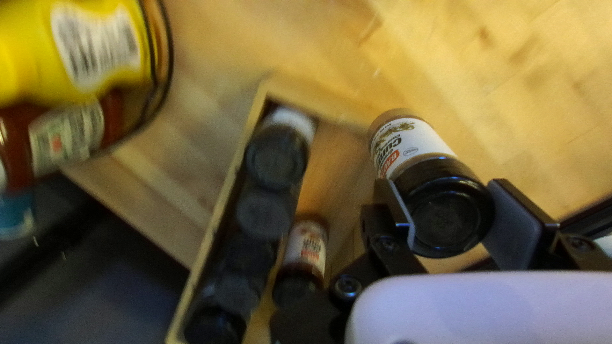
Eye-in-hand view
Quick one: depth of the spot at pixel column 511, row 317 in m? Maybe 0.070 meters.
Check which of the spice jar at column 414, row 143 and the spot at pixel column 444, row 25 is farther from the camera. the spot at pixel column 444, row 25
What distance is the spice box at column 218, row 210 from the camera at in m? Close to 0.288 meters.
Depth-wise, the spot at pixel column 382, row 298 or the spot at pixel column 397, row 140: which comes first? The nearer one is the spot at pixel column 382, row 298.
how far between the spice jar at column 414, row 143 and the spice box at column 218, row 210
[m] approx 0.180 meters
